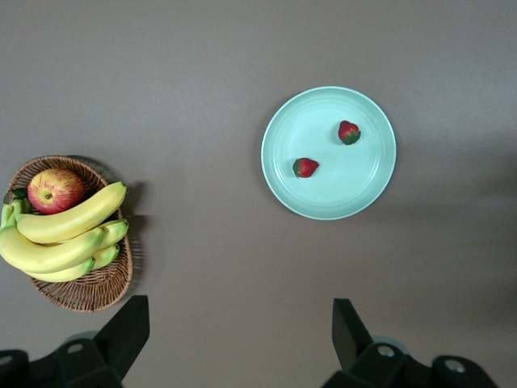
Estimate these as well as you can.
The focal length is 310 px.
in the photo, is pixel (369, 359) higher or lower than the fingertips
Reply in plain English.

In the photo, pixel (369, 359) appears lower than the fingertips.

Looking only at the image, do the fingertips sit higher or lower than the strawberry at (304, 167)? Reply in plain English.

In the image, the fingertips appear lower than the strawberry at (304, 167).

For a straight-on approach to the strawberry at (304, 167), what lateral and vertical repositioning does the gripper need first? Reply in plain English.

7.4 cm to the right and 8.0 cm up, then it's aligned.

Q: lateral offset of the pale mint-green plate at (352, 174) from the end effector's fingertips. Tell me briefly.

Maybe 15.2 cm to the right.

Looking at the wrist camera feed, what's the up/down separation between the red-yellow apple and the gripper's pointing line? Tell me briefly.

Estimate: 4.6 cm up.

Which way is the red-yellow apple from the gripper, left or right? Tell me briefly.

Left, as far as I can tell.

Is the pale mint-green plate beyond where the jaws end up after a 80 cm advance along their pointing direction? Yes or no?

no

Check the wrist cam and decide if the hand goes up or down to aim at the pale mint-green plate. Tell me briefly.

Should be up.

